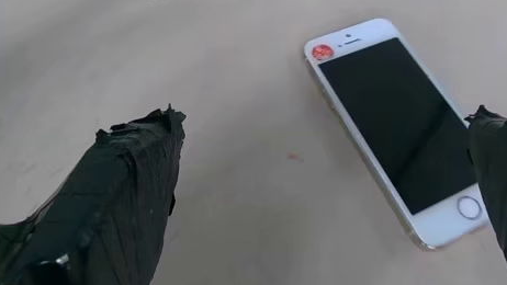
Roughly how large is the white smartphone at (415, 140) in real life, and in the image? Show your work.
Physical span ≈ 11.7 cm
Endpoints: (348, 27), (470, 231)
Apparent span = √((470 − 348)² + (231 − 27)²) = 238 px
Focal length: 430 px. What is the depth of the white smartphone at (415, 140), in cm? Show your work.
Distance = focal length × physical span / apparent span = 430 × 11.7 / 238 = 21.1 cm
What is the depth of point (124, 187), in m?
0.07
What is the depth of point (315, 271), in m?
0.17
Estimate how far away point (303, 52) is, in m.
0.23
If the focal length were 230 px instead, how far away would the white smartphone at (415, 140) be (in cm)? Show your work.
Distance = focal length × physical span / apparent span = 230 × 11.7 / 238 = 11.3 cm
